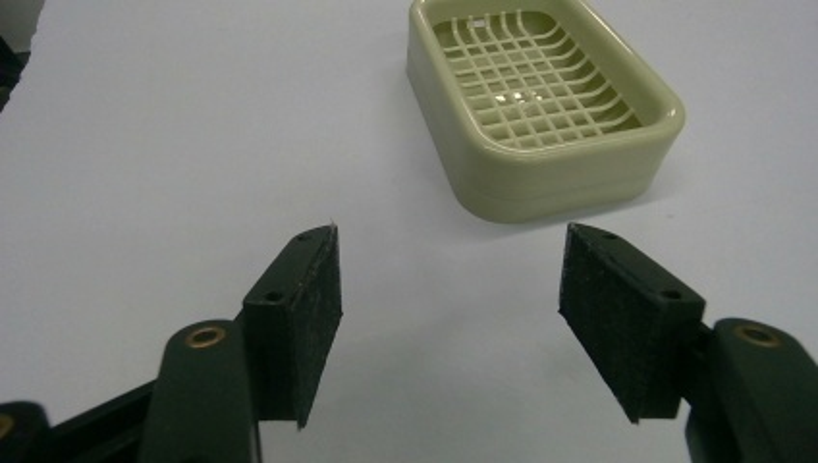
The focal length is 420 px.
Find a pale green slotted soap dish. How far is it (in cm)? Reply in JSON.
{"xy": [554, 116], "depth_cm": 17.4}
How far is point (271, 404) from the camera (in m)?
0.071
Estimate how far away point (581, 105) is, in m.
0.179
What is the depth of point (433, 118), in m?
0.184
